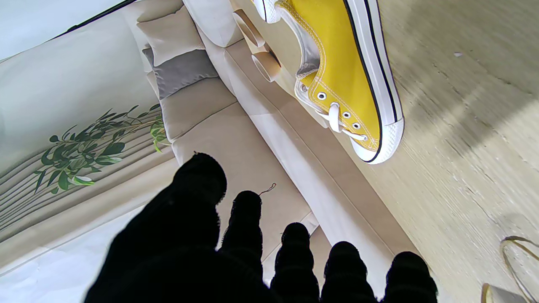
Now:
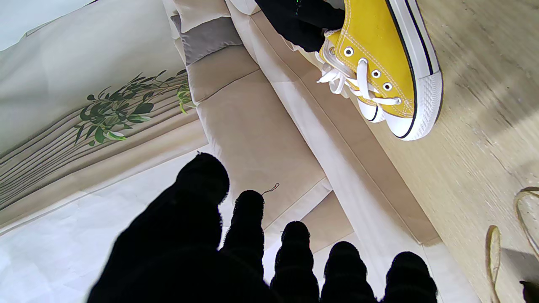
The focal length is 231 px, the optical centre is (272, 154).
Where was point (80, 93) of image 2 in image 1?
[42, 134]
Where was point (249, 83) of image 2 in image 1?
[226, 116]
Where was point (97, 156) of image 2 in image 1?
[61, 205]
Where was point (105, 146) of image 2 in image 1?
[70, 193]
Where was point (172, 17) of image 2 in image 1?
[143, 51]
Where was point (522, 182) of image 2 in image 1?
[506, 231]
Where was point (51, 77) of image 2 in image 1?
[8, 117]
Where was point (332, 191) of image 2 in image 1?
[318, 226]
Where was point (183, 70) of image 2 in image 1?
[157, 104]
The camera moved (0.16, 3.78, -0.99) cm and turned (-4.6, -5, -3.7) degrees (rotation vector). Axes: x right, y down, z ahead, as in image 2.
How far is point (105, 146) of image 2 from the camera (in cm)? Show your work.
In image 1: (70, 193)
Lens distortion: small
Without the rotation = (70, 193) rotated by (4.6, 5, 3.7) degrees = (103, 161)
Parallax in y = 161 - 146 = 15 px
Pixels from centre = 161 - 154 = 7 px
Depth = (focal length × move down - pixels from centre × move ahead) / parallax = (231 × 3.78 - 7 × (-0.99)) / 15 = (873.18 - (-6.93)) / 15 = 880.11 / 15 = 58.7 cm
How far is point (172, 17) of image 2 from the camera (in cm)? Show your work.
In image 1: (143, 51)
Lens distortion: small
Without the rotation = (143, 51) rotated by (4.6, 5, 3.7) degrees = (171, 25)
Parallax in y = 25 - 17 = 8 px, too small to triangulate
Estimated depth ≈ 83.8 cm
